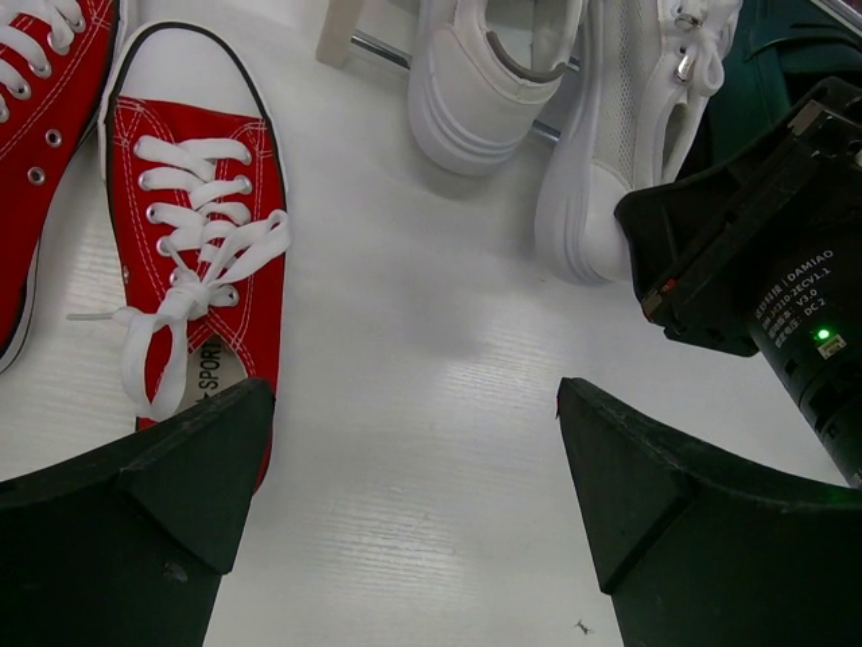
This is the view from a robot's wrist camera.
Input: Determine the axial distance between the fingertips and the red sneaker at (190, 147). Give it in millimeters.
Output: 140
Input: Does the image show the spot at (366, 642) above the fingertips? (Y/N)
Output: N.
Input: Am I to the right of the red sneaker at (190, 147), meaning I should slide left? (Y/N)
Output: Y.
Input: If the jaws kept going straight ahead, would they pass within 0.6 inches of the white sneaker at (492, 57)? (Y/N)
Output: N.
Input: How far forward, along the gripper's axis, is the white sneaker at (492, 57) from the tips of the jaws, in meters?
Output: 0.169
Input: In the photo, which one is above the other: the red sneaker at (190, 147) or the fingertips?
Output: The red sneaker at (190, 147).
